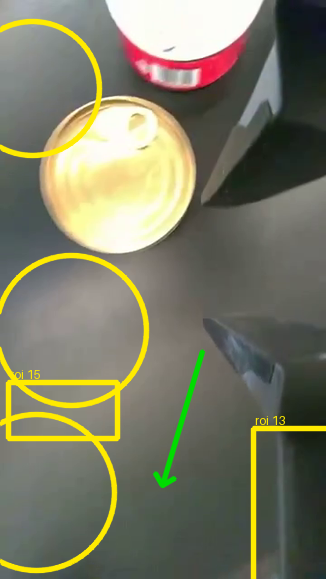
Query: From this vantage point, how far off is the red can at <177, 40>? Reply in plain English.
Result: About 0.16 m from the camera.
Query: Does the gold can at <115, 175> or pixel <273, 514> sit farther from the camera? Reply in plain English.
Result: Pixel <273, 514>, by depth.
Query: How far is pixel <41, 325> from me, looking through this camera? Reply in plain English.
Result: About 0.21 m from the camera.
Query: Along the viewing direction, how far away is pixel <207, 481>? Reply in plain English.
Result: That's 0.22 m.
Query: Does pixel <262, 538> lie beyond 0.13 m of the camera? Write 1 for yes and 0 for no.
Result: 1
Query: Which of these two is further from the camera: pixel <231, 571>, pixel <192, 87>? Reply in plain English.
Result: Pixel <231, 571> is further.
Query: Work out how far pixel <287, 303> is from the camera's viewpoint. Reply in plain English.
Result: Looks like 0.20 m.
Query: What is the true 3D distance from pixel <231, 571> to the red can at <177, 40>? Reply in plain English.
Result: Approximately 0.37 m.
